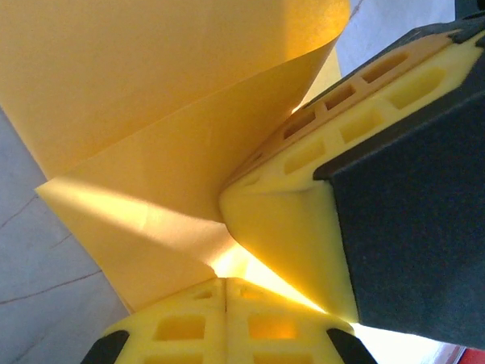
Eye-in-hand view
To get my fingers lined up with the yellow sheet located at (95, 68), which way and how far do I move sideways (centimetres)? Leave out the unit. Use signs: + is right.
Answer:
-2.8
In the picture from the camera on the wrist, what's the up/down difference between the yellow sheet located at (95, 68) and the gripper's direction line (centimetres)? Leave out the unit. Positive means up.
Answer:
6.4
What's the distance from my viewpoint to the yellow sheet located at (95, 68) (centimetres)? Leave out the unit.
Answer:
6.6
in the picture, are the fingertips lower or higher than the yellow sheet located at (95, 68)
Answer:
lower
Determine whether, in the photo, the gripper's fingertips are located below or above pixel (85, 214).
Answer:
below
